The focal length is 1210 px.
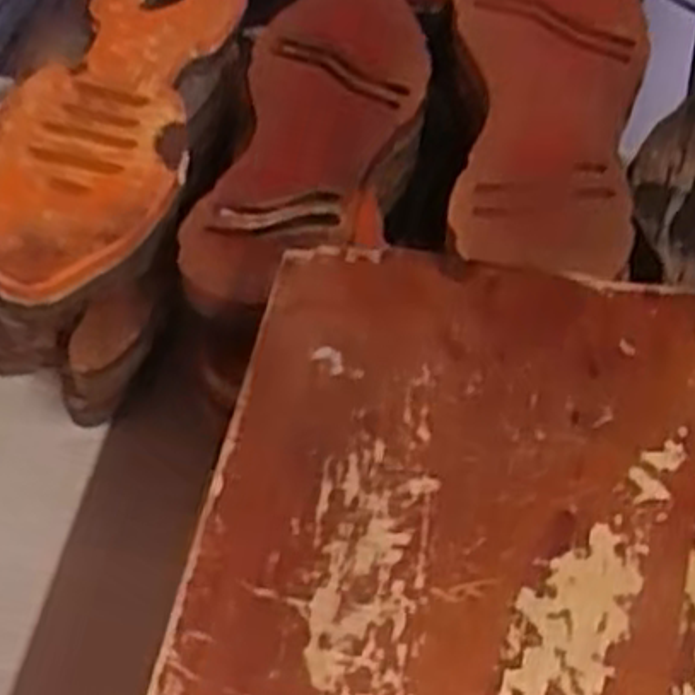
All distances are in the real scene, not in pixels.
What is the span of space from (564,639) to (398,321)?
0.490 feet

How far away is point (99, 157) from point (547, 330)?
0.276 meters

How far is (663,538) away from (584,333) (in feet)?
0.318

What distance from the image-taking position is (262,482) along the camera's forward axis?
435mm

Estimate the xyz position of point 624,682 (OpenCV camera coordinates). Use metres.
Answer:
(0.090, 0.109, 0.384)

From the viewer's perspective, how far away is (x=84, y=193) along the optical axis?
61.7cm

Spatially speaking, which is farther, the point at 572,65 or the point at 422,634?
the point at 572,65

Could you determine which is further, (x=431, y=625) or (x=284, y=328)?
(x=284, y=328)

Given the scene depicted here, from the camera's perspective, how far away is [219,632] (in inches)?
15.71

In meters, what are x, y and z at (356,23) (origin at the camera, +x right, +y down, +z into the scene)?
(0.005, -0.185, 0.707)

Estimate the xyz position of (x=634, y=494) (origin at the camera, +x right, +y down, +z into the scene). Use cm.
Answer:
(10.3, 5.3, 42.9)

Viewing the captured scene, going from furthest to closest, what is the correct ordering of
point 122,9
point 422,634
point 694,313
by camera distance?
1. point 122,9
2. point 694,313
3. point 422,634

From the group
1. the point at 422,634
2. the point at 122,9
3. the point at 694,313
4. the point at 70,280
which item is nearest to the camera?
the point at 422,634

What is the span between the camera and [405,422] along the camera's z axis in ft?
1.470

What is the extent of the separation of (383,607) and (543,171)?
31.0 cm

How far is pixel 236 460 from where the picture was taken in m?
0.442

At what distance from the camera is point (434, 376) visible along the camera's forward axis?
0.462 meters

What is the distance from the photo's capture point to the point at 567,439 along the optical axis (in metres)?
0.444

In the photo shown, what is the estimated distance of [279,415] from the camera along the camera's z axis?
1.483 feet

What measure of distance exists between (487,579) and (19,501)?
34.1cm

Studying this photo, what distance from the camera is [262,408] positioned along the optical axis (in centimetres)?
45.5

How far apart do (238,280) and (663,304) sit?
8.03 inches
